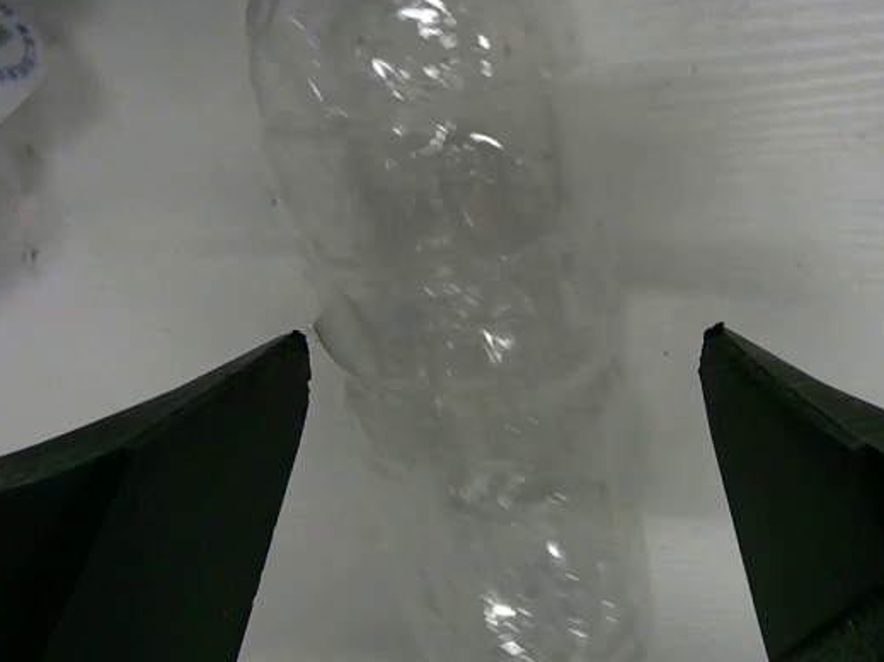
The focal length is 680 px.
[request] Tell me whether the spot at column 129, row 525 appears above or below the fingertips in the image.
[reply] below
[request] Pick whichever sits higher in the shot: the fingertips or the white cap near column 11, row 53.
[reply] the white cap near column 11, row 53
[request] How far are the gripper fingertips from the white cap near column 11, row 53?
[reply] 12.2 cm
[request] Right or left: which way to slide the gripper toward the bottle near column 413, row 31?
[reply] left
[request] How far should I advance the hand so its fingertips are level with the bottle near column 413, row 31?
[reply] 5.8 cm
